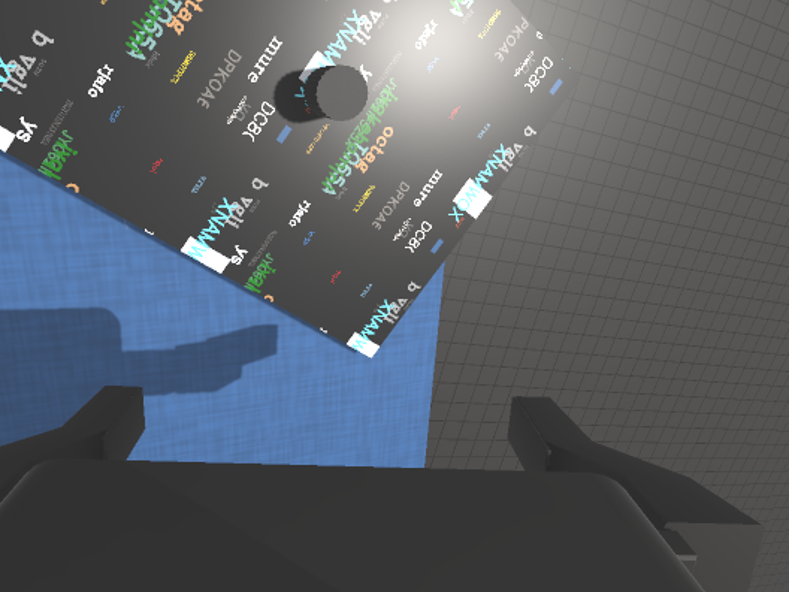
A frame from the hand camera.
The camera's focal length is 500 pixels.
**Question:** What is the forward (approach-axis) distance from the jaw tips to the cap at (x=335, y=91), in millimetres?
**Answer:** Around 53 millimetres

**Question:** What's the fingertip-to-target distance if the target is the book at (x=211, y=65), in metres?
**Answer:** Around 0.118 metres

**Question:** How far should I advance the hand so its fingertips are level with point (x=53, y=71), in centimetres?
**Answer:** Around 4.8 centimetres

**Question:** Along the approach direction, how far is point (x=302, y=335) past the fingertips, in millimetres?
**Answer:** Around 87 millimetres

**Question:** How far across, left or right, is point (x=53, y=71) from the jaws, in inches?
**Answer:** 3.4 inches to the left

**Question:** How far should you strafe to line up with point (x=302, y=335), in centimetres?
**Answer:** 1.2 centimetres to the left

